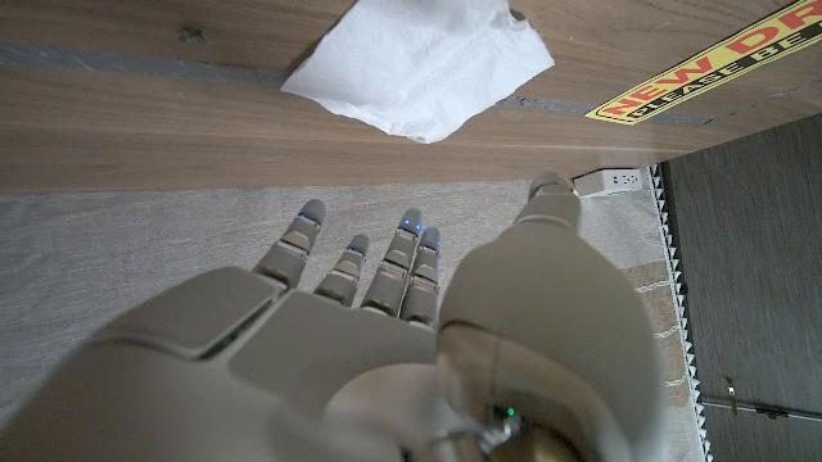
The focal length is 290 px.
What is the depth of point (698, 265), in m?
1.341
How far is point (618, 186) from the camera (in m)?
0.652
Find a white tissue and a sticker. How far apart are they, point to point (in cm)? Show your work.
White tissue: pixel (418, 62), depth ≈ 19.3 cm
Sticker: pixel (655, 94), depth ≈ 30.8 cm
Offset across the image ≈ 26.0 cm
Depth offset = 30.8 - 19.3 = 11.5 cm
Straight-line distance = √(offset across the image² + depth offset²) = √(26.0² + 11.5²) = 28.4 cm
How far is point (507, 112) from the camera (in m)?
0.301
